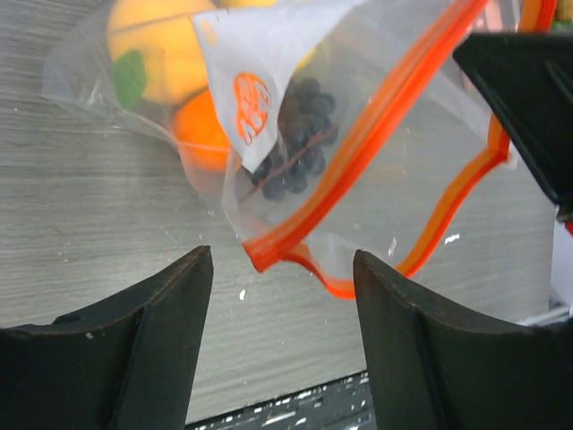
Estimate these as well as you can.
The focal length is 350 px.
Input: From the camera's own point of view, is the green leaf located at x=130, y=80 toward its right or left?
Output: left
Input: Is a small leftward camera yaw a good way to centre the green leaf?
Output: yes
